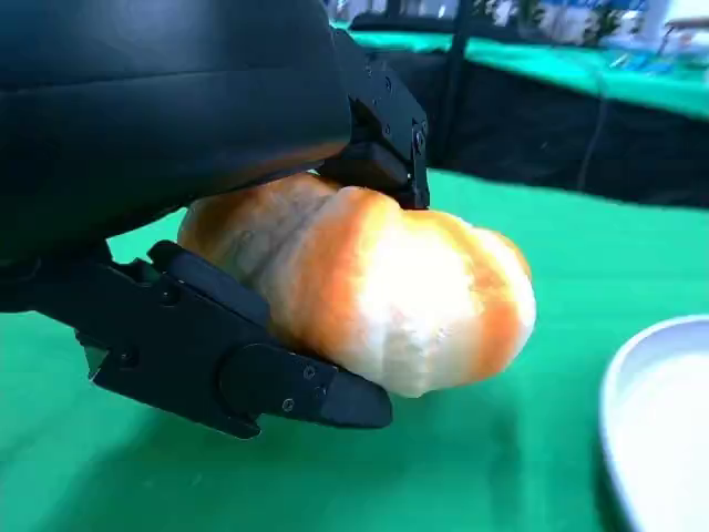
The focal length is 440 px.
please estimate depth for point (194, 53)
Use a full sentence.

In this image, the depth of point (194, 53) is roughly 62mm.

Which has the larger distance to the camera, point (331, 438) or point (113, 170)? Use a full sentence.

Comparing point (113, 170) and point (331, 438), the more distant object is point (331, 438).

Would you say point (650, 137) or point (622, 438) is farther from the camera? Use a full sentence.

Seen from the camera, of point (650, 137) and point (622, 438) the further one is point (650, 137).

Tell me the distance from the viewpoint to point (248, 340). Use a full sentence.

The scene depth at point (248, 340) is 89mm.

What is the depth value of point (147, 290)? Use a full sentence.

The camera sees point (147, 290) at a depth of 77mm.

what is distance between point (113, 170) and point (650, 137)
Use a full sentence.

Taking depth into account, point (113, 170) and point (650, 137) are 802mm apart.

